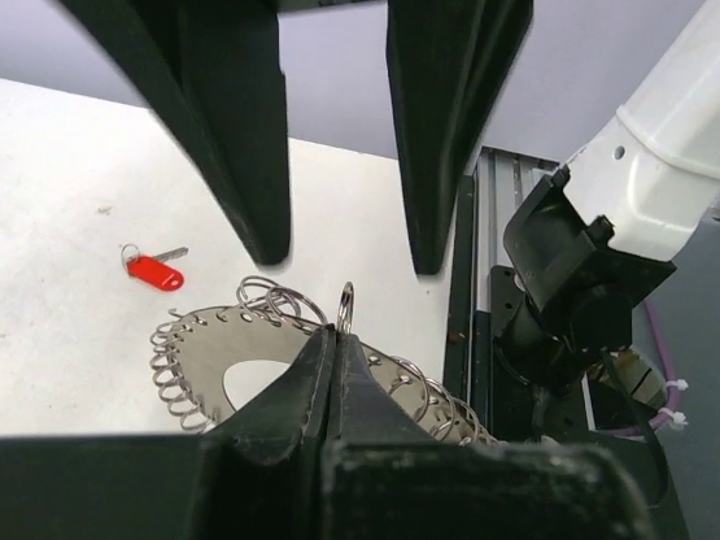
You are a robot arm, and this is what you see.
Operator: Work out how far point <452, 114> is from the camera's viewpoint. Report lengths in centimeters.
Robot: It's 10.3 cm away.
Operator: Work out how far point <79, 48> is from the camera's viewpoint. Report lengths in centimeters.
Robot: It's 61.2 cm away.
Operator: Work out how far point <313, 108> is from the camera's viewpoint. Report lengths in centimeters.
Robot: It's 61.4 cm away.
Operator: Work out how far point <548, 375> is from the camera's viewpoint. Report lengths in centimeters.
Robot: It's 35.8 cm away.
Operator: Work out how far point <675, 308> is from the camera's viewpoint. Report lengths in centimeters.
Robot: It's 46.7 cm away.
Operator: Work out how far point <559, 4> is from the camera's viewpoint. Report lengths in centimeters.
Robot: It's 49.7 cm away.
